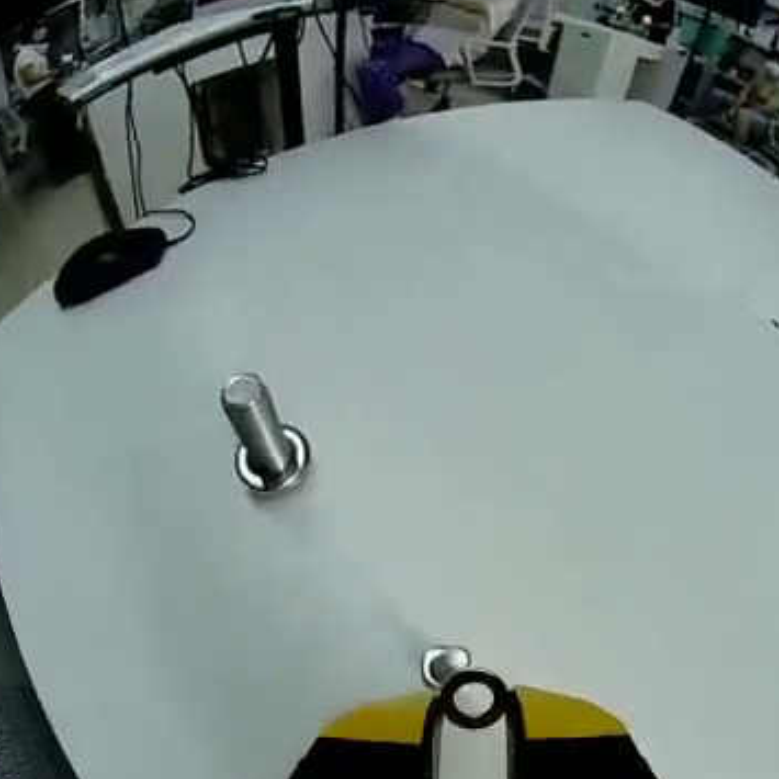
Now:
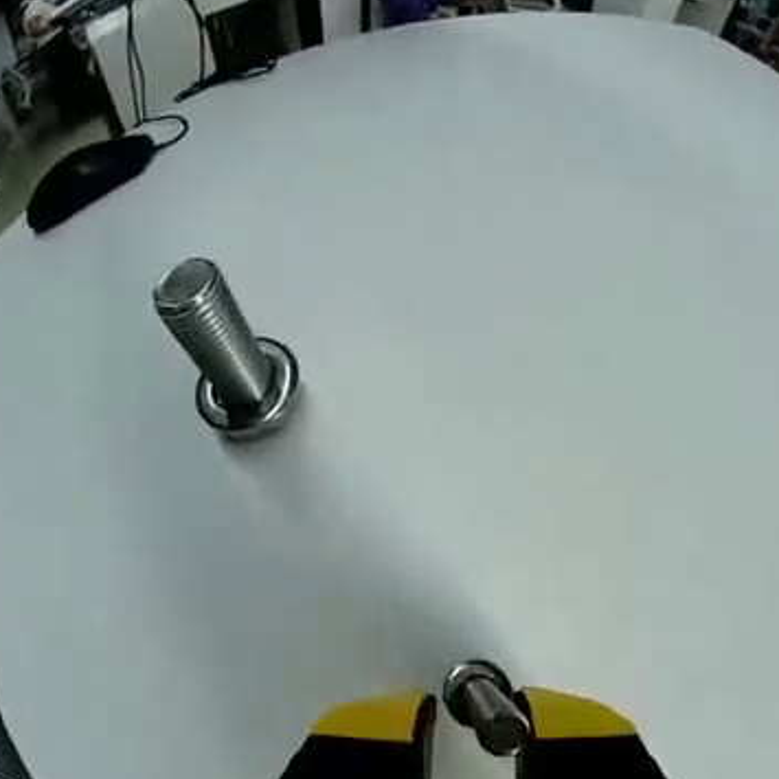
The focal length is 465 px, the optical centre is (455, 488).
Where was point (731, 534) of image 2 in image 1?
[638, 563]
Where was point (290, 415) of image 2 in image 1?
[303, 482]
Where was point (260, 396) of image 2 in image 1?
[283, 467]
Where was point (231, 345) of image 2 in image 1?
[267, 432]
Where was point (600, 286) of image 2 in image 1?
[534, 379]
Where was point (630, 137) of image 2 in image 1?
[570, 237]
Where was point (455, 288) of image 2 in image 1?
[423, 386]
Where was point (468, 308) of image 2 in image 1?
[433, 402]
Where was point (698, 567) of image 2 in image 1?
[611, 588]
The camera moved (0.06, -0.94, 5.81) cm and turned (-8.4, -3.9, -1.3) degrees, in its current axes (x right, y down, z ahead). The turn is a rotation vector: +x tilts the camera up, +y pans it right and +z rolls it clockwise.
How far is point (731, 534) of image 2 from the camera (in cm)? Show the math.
Match in image 1: (638, 563)
Lens distortion: too large to triangulate
Depth ≈ 14.8 cm
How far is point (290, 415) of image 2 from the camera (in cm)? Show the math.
Match in image 1: (303, 482)
Lens distortion: too large to triangulate
Depth ≈ 15.4 cm
